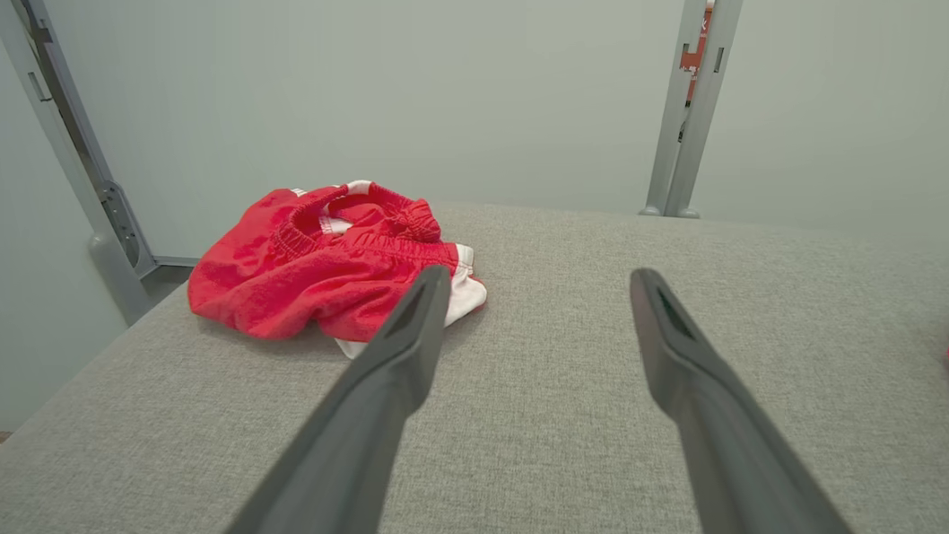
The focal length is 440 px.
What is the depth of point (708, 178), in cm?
72.9
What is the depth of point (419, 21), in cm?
62.5
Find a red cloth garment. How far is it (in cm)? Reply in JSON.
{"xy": [325, 252], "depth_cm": 25.5}
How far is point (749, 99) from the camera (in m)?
0.659
